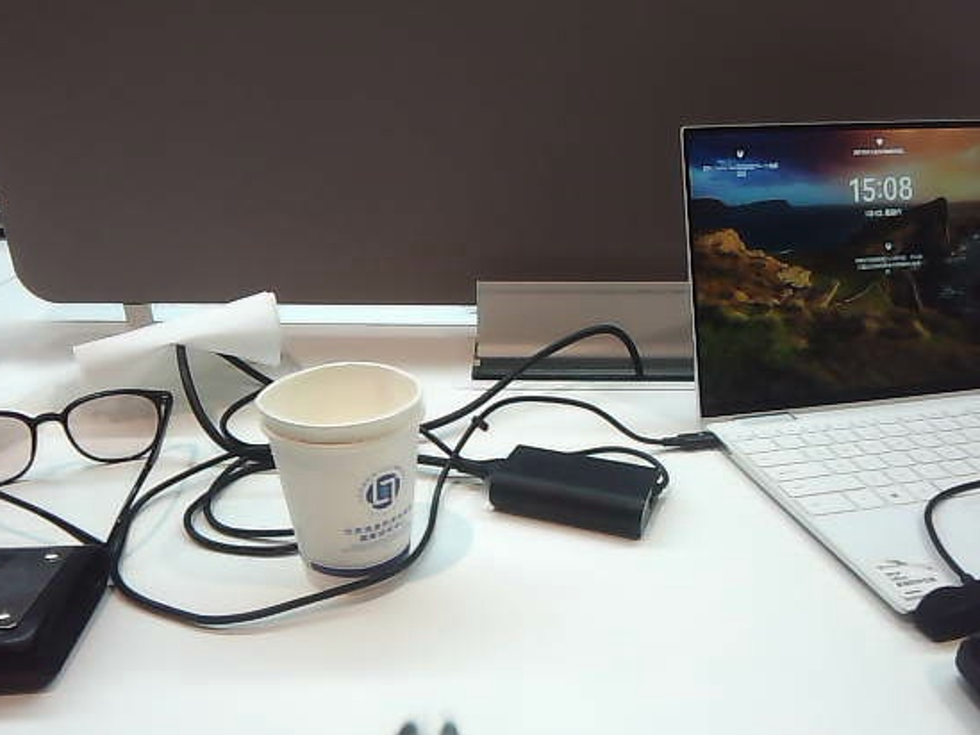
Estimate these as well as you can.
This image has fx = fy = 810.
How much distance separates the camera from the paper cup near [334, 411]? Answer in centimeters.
about 39.9 centimeters
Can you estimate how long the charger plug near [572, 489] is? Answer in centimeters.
about 9.0 centimeters
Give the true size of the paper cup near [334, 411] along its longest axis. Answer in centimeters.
about 10.4 centimeters
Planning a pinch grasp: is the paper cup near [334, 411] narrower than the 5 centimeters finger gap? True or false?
false
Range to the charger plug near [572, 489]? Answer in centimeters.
about 44.6 centimeters
